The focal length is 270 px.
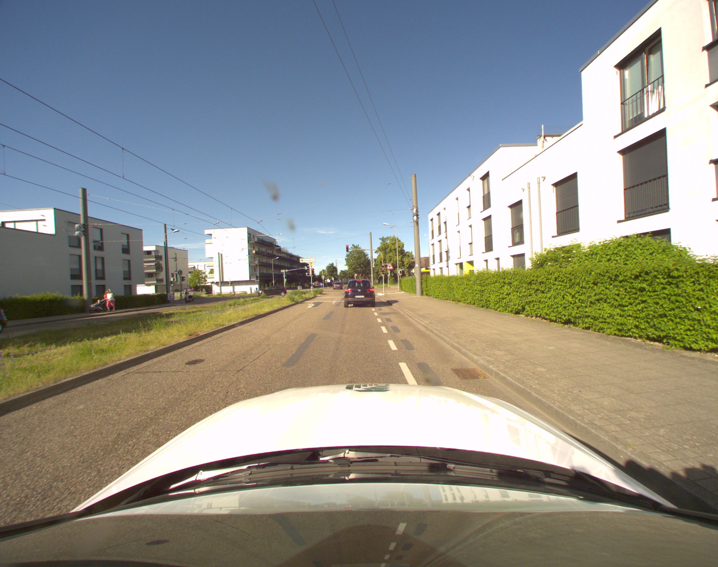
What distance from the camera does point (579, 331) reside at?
20.3 feet

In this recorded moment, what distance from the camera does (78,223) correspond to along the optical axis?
999 inches

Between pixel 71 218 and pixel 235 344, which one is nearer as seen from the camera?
pixel 235 344

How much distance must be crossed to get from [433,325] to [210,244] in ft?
239

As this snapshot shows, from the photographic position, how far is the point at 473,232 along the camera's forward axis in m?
20.8

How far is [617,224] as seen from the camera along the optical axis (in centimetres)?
919

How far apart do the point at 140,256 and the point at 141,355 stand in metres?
35.4

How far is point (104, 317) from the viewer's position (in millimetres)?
16746

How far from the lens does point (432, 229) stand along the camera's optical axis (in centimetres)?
3163

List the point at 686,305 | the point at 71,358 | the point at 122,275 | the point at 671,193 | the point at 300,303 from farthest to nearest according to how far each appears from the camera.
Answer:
the point at 122,275 → the point at 300,303 → the point at 671,193 → the point at 71,358 → the point at 686,305

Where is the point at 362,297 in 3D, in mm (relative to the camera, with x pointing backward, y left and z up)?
(-15202, 96, -887)

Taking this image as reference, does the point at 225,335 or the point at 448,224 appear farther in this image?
the point at 448,224

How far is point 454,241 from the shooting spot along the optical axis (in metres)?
24.1

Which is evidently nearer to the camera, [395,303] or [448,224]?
[395,303]

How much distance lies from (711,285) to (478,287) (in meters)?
7.59

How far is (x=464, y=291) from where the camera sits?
13592mm

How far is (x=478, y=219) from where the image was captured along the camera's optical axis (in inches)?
765

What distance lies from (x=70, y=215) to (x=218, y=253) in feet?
143

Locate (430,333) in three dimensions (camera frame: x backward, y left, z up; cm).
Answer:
(-785, -194, -148)

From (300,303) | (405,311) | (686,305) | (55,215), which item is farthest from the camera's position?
(55,215)

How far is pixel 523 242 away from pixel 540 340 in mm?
10527

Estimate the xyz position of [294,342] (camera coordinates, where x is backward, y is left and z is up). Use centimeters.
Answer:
(-670, 173, -150)

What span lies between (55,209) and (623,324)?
3736cm
